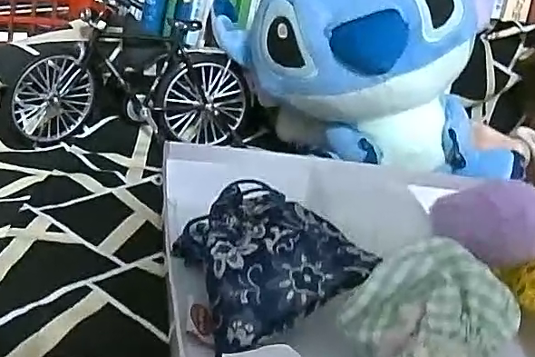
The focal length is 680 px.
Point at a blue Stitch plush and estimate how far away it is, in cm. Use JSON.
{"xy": [367, 46], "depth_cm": 37.7}
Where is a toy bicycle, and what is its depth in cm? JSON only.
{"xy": [131, 83], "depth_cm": 45.6}
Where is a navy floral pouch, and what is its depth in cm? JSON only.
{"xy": [267, 264], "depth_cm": 27.4}
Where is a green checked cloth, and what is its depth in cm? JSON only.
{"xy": [431, 319], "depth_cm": 24.8}
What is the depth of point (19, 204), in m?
0.349
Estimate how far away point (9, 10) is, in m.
0.437
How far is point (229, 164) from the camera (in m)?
0.389
